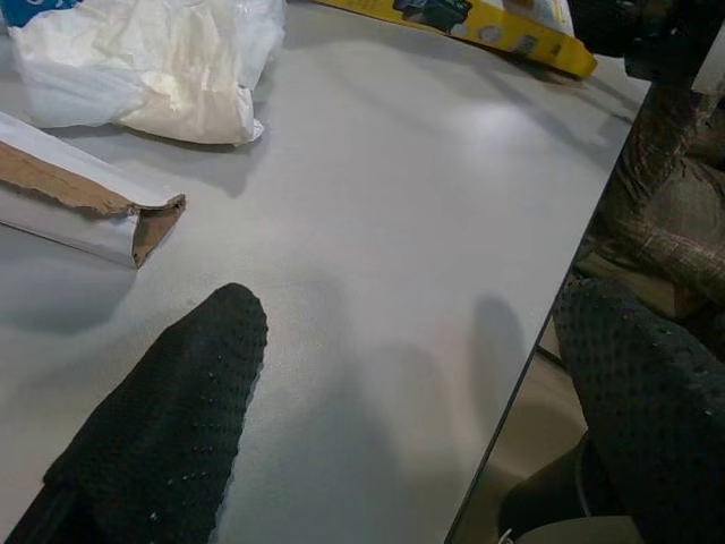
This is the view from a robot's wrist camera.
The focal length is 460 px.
Give me the depth of the point at column 599, row 452. Answer in cm. Roughly is fine.
8
Give me the depth of the point at column 228, row 256. Answer in cm. Roughly is fine.
12
Give me the depth of the point at column 273, row 108. Answer in cm. Roughly is fine.
16
Give me the depth of the point at column 438, row 73. Answer in cm. Roughly is fine.
22
Give me the depth of the point at column 227, row 524. Answer in cm. Roughly is fine.
8
Give me the depth of the point at column 228, row 477. Answer in cm. Roughly is fine.
8
Compute the depth of the point at column 194, row 462 in camera coordinates. Answer in cm. Roughly is fine.
7
How far are the point at column 438, row 73 and the point at column 228, row 477 from each other in cm? Roughly is fine.
20
